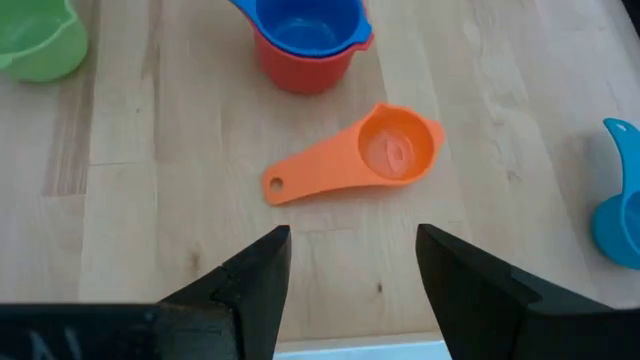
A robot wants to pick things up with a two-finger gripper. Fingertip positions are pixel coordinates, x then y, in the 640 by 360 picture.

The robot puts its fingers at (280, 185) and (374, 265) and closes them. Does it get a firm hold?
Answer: No

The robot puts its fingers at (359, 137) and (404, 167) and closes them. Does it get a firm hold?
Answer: No

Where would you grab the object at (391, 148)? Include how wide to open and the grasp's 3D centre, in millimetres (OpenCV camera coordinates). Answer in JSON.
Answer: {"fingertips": [[324, 132], [421, 193]], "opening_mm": 89, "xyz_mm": [39, -14, 251]}

